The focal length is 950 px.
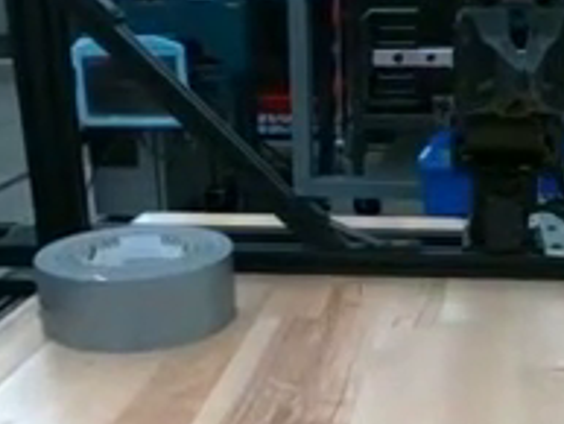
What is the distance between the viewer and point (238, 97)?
2.66 metres

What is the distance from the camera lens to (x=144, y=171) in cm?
291.1

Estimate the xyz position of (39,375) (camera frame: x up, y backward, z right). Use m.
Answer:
(-0.102, -0.598, -0.148)

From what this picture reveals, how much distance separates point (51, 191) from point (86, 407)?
0.942 ft

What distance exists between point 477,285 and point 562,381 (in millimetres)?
180

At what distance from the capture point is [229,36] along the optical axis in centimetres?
260.3

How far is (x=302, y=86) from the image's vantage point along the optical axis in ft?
8.73

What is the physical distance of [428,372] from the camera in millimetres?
572

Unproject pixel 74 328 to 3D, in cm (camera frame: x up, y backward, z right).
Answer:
(-7.9, -63.9, -13.5)

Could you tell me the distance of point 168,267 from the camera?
637 mm

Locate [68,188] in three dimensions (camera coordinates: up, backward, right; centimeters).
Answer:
(1.6, -80.0, -17.0)

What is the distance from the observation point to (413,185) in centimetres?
272.4

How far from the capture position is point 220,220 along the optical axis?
2.894 feet

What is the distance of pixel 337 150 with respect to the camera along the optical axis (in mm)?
3010

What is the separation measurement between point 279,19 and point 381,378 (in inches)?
90.46

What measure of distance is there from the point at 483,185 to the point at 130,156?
2261 millimetres
